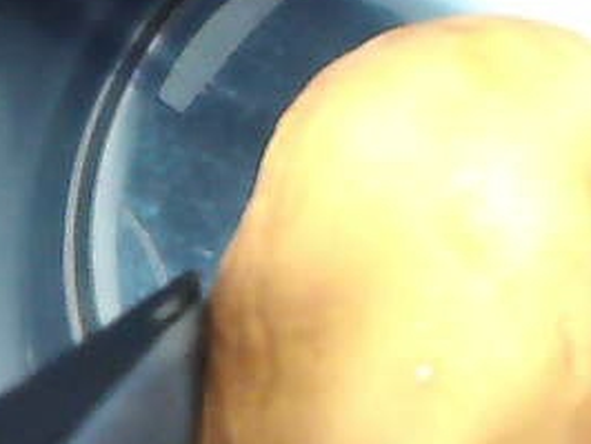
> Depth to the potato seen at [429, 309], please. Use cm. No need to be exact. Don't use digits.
Eleven centimetres
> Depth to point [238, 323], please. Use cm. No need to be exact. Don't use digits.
Twelve centimetres
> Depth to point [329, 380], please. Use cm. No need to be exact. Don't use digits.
Eleven centimetres
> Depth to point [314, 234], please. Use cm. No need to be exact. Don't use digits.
Twelve centimetres
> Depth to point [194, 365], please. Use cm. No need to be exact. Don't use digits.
Thirteen centimetres
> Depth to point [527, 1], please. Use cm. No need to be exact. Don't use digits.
Seventeen centimetres
